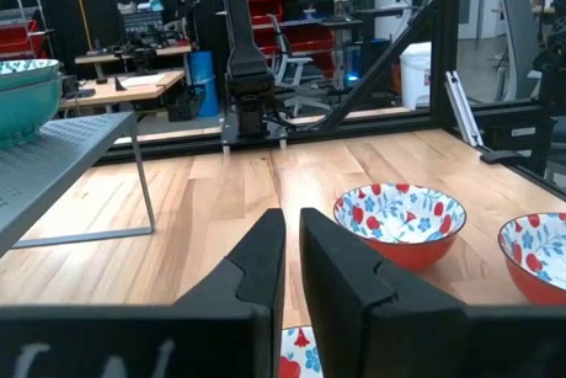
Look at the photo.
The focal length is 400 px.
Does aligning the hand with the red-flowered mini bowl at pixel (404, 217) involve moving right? Yes.
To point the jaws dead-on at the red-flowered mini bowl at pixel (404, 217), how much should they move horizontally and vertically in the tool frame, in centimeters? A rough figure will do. right by 15; down by 15
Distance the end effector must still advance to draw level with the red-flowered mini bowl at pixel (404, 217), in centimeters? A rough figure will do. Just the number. 28
